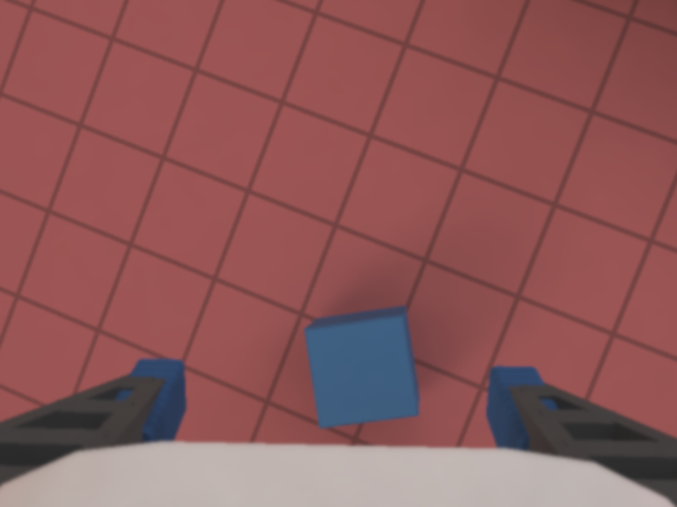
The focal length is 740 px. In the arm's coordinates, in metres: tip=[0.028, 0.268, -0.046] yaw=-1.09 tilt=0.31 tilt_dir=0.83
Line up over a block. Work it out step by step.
Block: at (363, 367)
Spot straight below the gripper: (353, 358)
Gap right in the picture ≈ 0.002 m
Gap up in the picture ≈ -0.001 m
Picture right, in the arm's axes = (cos(yaw), sin(yaw)) = (cos(-1.09), sin(-1.09)) = (0.462, -0.887)
Picture up, in the arm's axes = (-sin(yaw), cos(yaw)) = (0.887, 0.462)
Move = gap right × picture right + gap up × picture up = 0.002 × (0.462, -0.887) + (-0.001) × (0.887, 0.462) = (0.000, -0.002) m
New position = tip + move = (0.028, 0.268) + (0.000, -0.002) = (0.028, 0.266) m
Length of the move = √(0.000² + (-0.002)²) = 0.002 m
Lined up to begin with (within 0.02 m)? 0.002 < 0.02, so yes
